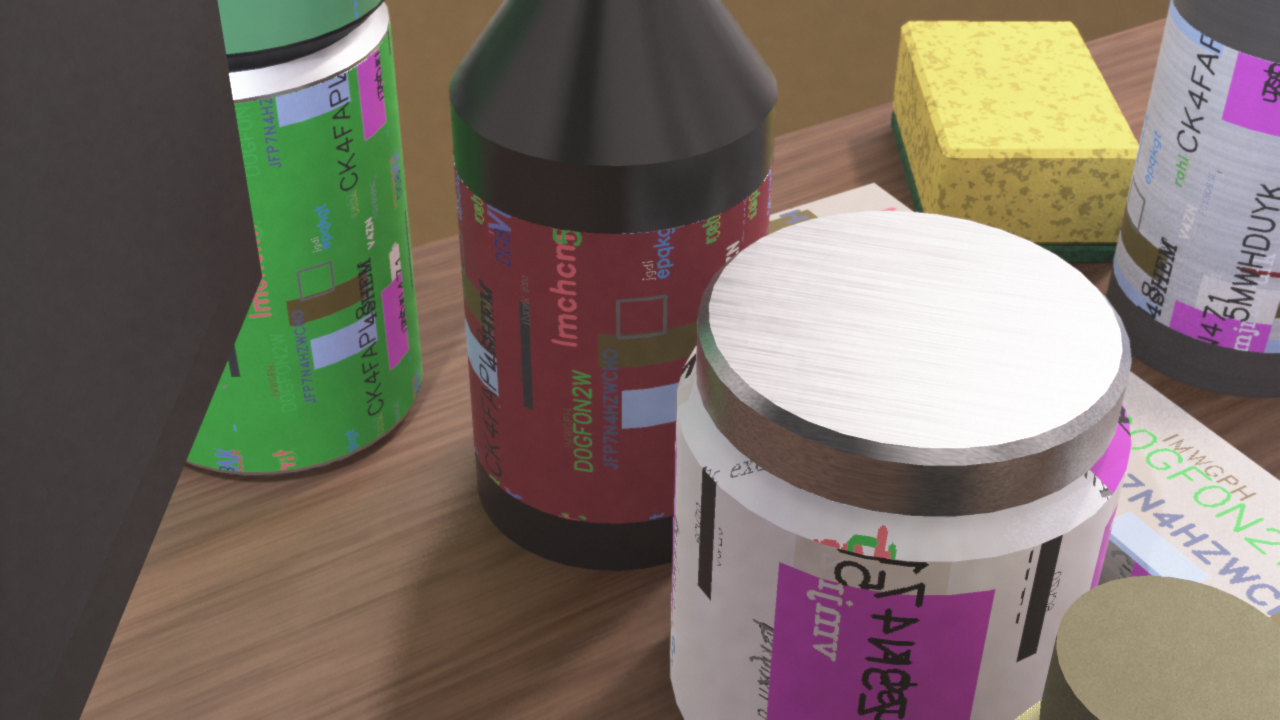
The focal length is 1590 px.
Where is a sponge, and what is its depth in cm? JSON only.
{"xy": [1013, 133], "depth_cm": 46.2}
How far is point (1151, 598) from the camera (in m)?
0.201
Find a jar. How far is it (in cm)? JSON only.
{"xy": [890, 472], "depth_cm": 25.7}
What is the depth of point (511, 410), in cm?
35.2
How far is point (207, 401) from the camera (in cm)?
23.0
